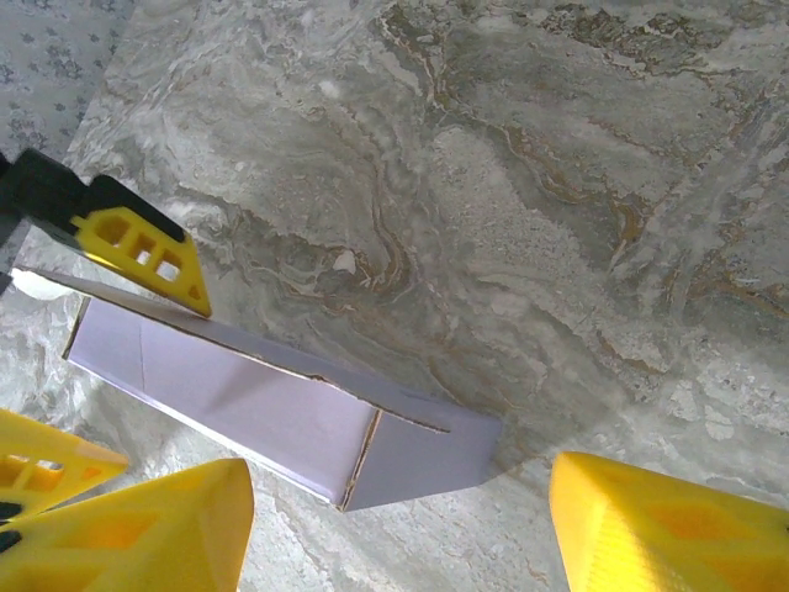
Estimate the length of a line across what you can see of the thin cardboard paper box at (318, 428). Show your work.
Actual size ~ 23.5 cm
Opposite edges: (69, 342), (478, 484)
Apparent size = sqrt((478 - 69)**2 + (484 - 342)**2) = 433 px
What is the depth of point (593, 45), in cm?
32.9
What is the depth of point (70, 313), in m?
0.529
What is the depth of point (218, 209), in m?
0.463
